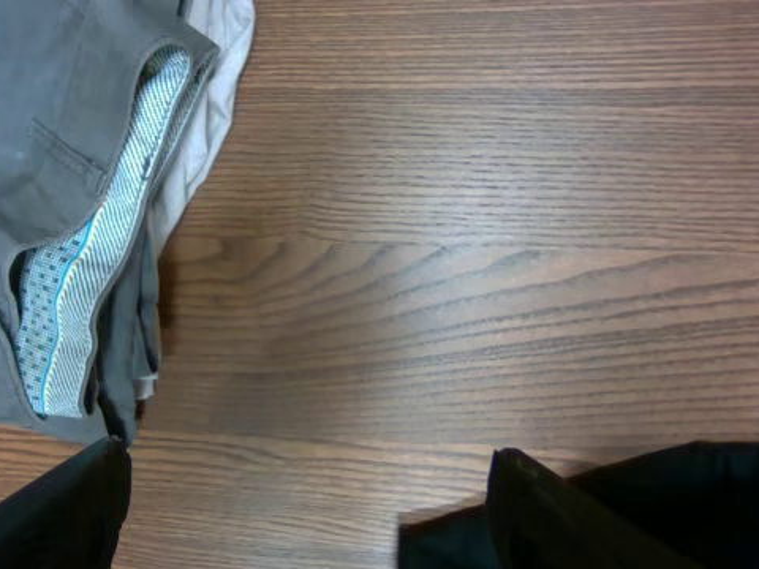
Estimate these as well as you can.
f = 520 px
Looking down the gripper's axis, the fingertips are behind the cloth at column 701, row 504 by 0.14m.
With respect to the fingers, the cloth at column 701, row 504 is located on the right.
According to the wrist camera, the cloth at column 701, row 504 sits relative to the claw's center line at 0.17m down.
